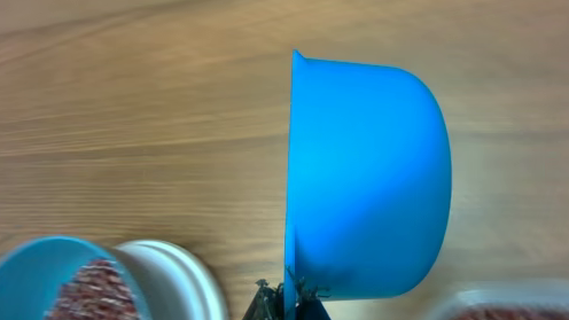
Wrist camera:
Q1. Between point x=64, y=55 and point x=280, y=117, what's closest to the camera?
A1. point x=280, y=117

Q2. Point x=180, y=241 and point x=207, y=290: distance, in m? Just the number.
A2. 0.064

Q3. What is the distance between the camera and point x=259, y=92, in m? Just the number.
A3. 0.358

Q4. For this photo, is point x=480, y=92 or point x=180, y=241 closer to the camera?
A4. point x=480, y=92

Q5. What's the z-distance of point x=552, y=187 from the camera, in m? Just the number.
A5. 0.264

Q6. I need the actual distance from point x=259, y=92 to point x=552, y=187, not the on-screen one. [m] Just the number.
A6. 0.253

